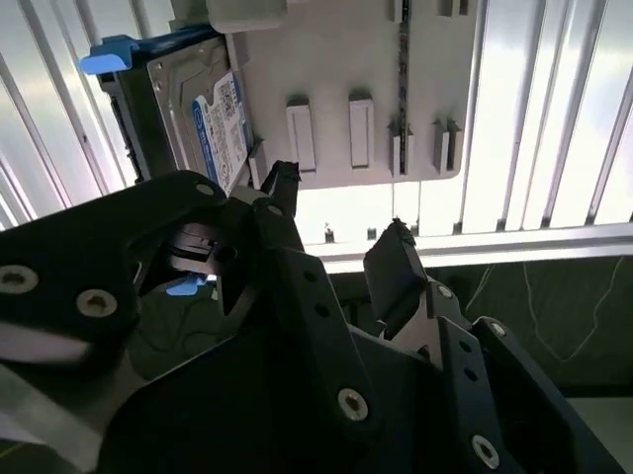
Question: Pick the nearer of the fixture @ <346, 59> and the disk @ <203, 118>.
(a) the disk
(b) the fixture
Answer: a

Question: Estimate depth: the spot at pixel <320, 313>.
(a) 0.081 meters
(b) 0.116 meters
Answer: a

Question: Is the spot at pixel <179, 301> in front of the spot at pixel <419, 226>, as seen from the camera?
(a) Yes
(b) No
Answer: b

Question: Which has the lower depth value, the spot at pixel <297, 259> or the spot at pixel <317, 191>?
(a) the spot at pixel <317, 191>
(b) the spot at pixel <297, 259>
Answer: b

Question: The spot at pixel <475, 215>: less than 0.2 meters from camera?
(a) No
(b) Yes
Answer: a

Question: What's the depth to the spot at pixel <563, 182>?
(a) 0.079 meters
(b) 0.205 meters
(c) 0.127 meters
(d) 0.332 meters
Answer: d

